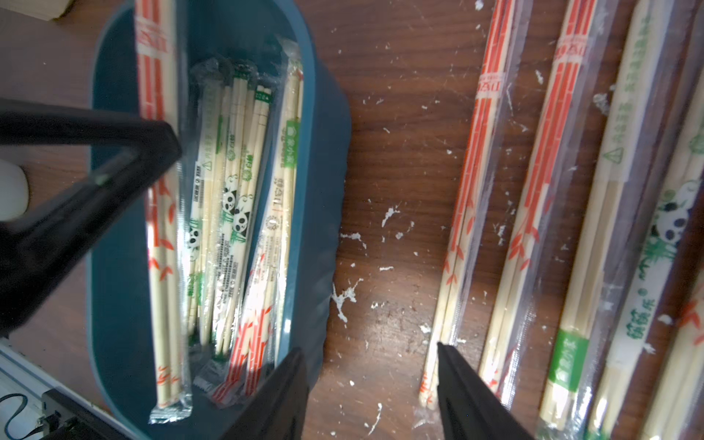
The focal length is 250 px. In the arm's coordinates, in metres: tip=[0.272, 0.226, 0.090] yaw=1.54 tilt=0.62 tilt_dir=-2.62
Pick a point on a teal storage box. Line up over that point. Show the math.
Teal storage box: pixel (233, 28)
Where the gripper would land: (405, 311)
Gap right in the picture ≈ -0.092 m
Gap up in the picture ≈ 0.160 m
Picture right, in the arm's axes = (cos(yaw), sin(yaw)) = (cos(1.54), sin(1.54)) = (0.031, 1.000)
Picture up, in the arm's axes = (-sin(yaw), cos(yaw)) = (-1.000, 0.031)
Move = gap right × picture right + gap up × picture up = -0.092 × (0.031, 1.000) + 0.160 × (-1.000, 0.031) = (-0.163, -0.087) m
New position = tip + move = (0.272, 0.226) + (-0.163, -0.087) = (0.109, 0.139) m
Length of the move = √((-0.163)² + (-0.087)²) = 0.185 m
Lined up to begin with (within 0.02 m)? 0.185 ≥ 0.02, so no
